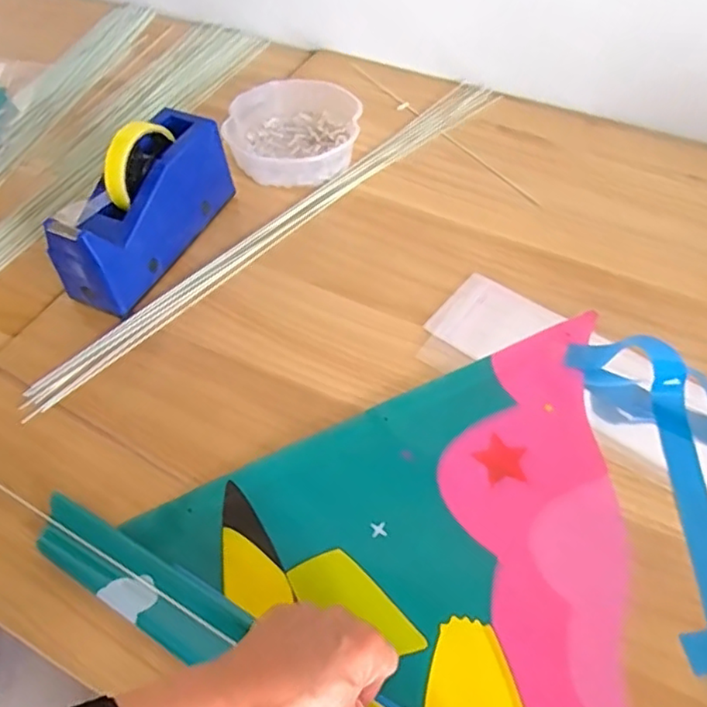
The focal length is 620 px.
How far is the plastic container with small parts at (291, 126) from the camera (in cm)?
73.2
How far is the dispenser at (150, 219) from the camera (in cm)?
59.8
